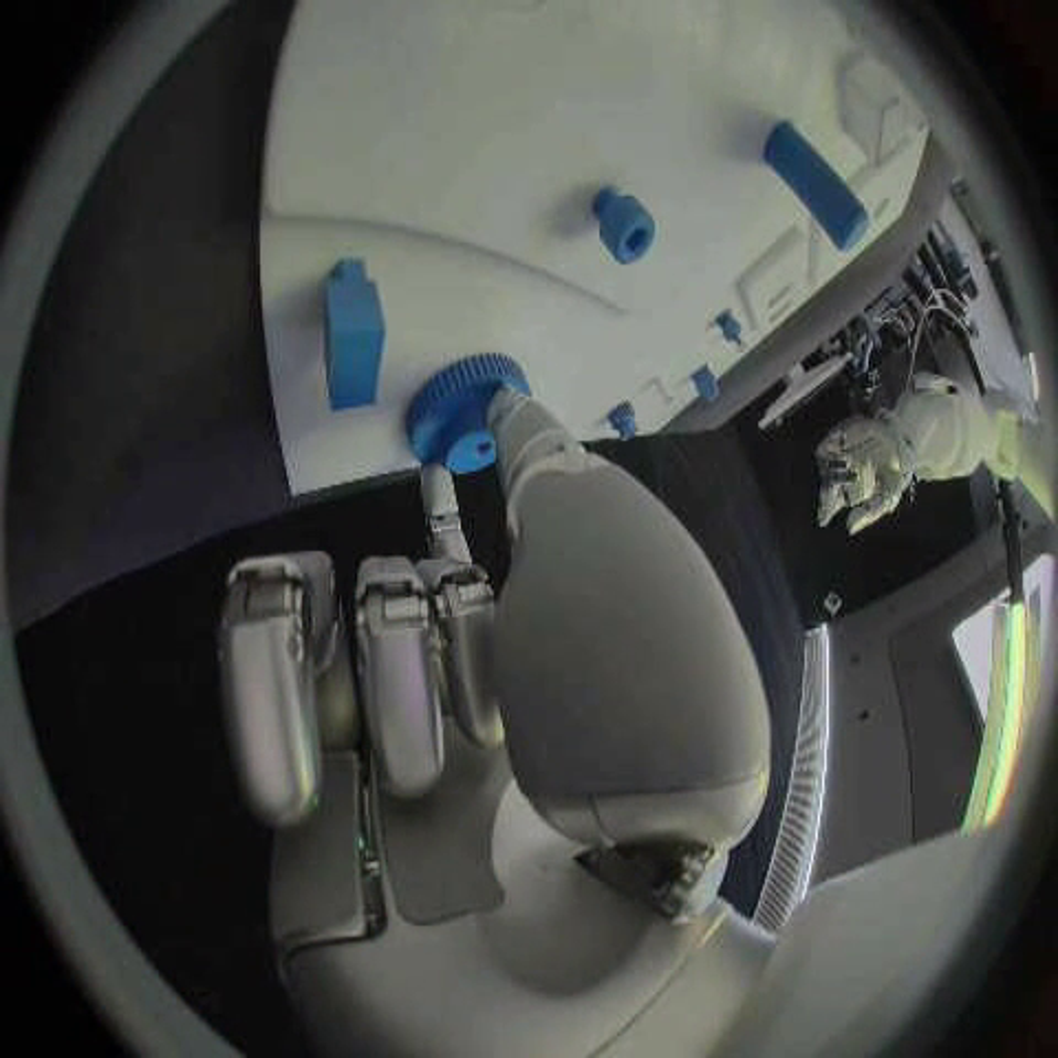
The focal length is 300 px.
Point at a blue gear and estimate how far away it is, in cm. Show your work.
Location: (446, 419)
Edges: (437, 460), (494, 354)
Size in the image = sqrt((494 - 437)^2 + (460 - 354)^2) = 120 px
Physical size: about 4.5 cm
Distance = focal length * physical size / size in the image = 300 * 4.5 / 120 = 11.2 cm
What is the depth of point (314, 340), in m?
0.067
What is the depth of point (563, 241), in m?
0.067
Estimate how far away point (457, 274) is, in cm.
7.3
